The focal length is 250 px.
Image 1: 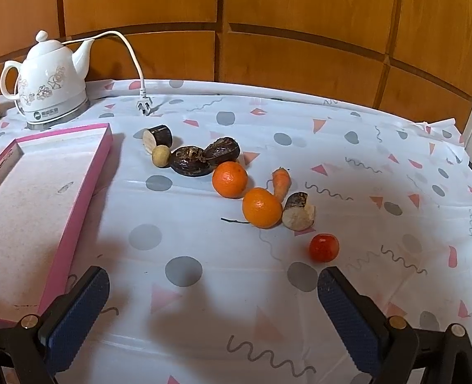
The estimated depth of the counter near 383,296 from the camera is one hundred ninety-nine millimetres.
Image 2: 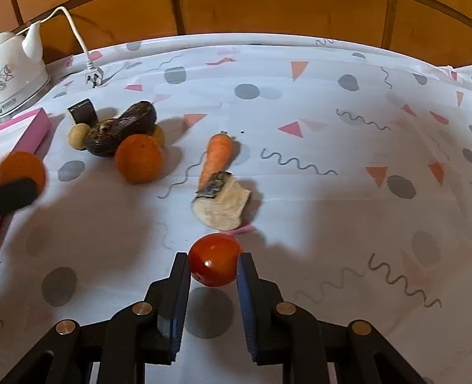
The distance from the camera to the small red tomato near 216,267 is one hundred twenty-three millimetres.
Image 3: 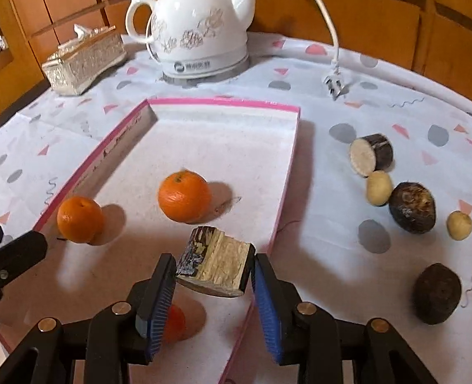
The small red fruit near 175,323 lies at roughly one hundred twenty-seven millimetres from the camera.
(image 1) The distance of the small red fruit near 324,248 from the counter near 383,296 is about eighty-two millimetres.
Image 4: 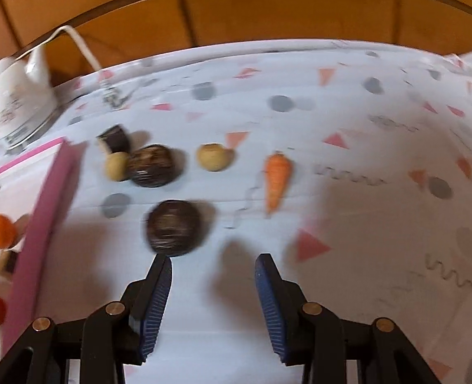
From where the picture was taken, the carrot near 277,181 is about two hundred two millimetres away.
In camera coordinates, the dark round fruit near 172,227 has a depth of one hundred sixty-eight millimetres.
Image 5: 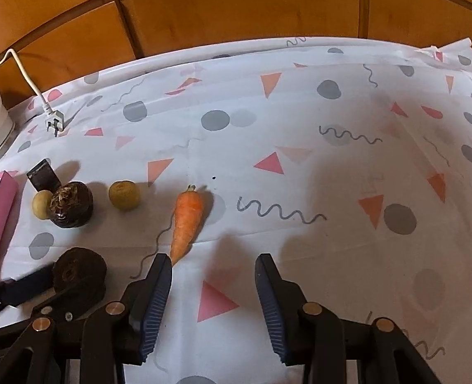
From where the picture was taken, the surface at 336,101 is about two hundred sixty-six millimetres away.
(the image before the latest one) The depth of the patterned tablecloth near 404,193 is one hundred ninety-two millimetres.
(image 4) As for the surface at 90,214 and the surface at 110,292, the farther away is the surface at 90,214.
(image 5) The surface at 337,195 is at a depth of one hundred ninety-three millimetres.
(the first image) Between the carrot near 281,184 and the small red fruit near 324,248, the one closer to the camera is the small red fruit.
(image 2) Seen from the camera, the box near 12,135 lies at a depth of two hundred sixty-three millimetres.
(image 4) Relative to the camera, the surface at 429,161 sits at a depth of two hundred twelve millimetres.
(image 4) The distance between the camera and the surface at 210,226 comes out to one hundred ninety-two millimetres.
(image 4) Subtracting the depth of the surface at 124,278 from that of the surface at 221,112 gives one hundred thirty millimetres.
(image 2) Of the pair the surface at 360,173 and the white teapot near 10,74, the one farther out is the white teapot near 10,74.
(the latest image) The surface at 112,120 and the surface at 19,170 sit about one hundred sixty millimetres from each other.
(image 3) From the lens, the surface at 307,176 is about two hundred nineteen millimetres away.
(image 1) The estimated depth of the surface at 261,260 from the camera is two hundred twenty-two millimetres.
